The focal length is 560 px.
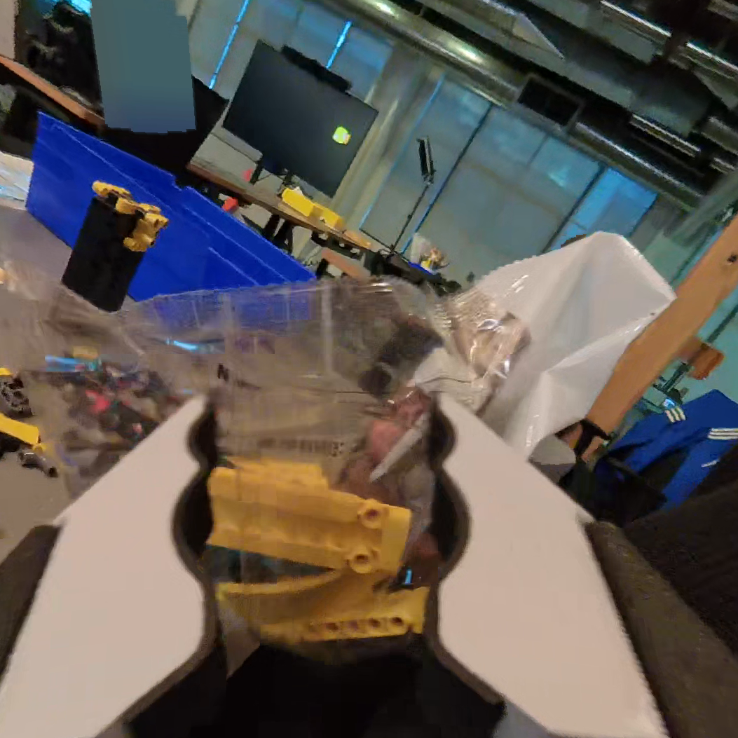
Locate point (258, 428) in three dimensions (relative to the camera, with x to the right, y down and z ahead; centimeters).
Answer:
(-2.9, 1.7, 14.6)

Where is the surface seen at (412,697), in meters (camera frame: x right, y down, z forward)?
(0.022, 0.171, 0.271)

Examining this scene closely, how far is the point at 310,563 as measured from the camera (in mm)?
146

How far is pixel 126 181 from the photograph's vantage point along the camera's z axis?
0.577m

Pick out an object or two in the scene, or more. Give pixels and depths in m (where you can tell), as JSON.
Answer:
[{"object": "small black-and-yellow built column", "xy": [109, 256], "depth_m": 0.423}, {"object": "blue bin", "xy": [208, 249]}]

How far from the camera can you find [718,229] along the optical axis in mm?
5465

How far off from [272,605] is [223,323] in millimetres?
78

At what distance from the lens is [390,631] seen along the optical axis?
0.149 m

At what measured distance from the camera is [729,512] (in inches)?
11.01

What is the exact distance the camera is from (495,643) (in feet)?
0.227

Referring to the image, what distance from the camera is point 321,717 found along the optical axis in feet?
0.794

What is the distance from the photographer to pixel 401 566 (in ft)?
0.490
